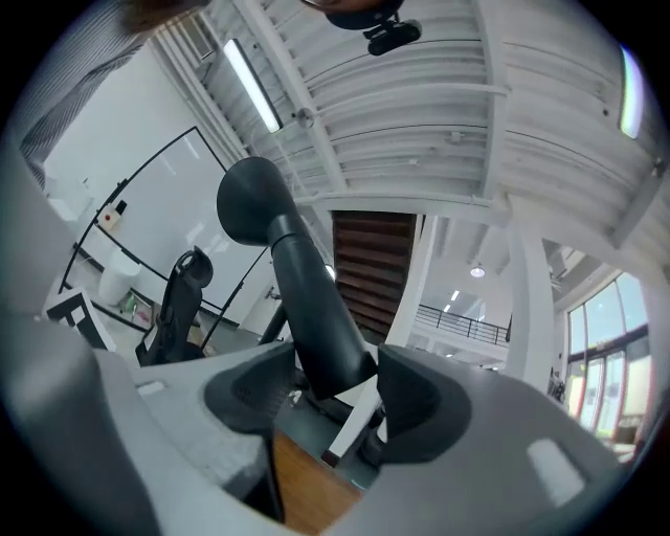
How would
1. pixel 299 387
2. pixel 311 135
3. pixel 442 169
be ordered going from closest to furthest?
1. pixel 442 169
2. pixel 311 135
3. pixel 299 387

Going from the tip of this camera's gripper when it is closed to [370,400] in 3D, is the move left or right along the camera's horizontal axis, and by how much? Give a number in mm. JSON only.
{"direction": "right", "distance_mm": 233}

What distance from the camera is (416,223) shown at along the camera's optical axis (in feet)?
6.065

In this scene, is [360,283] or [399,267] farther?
[360,283]

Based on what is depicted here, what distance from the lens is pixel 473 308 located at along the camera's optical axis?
5.201 meters

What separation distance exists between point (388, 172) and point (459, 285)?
571.6 centimetres

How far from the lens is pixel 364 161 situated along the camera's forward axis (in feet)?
5.412

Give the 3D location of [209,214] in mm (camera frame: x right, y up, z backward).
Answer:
(-2185, 920, -2232)

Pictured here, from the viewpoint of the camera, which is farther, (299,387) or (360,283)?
(360,283)

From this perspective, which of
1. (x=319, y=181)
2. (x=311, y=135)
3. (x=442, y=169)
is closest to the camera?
(x=442, y=169)

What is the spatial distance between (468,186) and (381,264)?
1.508 m

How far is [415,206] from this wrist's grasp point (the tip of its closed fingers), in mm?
1834

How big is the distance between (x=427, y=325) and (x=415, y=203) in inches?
224.81

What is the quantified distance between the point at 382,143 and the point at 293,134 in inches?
46.02

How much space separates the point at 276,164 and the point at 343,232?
1612 mm

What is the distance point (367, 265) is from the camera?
2549 mm

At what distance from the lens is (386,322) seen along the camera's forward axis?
8.549ft

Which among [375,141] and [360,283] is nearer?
[375,141]

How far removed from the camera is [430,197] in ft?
4.486

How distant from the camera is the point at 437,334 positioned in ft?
17.150

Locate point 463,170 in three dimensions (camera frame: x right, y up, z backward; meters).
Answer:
(1.245, 0.952, -1.152)

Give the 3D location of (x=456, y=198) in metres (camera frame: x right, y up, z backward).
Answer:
(1.158, 0.661, -1.228)

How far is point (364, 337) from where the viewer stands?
1.750 metres

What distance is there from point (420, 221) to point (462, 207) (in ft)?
2.393

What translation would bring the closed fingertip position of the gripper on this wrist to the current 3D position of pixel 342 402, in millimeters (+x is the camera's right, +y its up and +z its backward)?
(79, -1400, -1281)

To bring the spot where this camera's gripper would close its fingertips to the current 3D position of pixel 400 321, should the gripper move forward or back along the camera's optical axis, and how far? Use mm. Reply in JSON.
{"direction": "forward", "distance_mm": 976}

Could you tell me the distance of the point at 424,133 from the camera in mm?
1076
